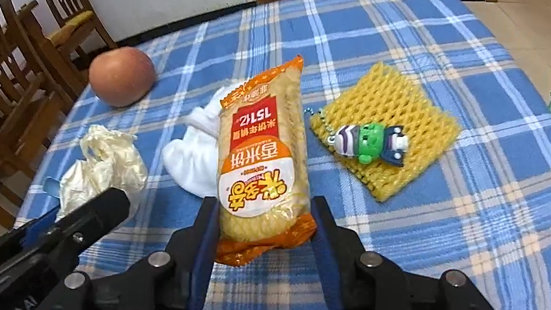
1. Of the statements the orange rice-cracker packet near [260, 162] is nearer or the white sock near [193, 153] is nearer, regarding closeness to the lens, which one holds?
the orange rice-cracker packet is nearer
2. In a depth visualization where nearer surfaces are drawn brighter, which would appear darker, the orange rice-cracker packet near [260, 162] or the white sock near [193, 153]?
the white sock
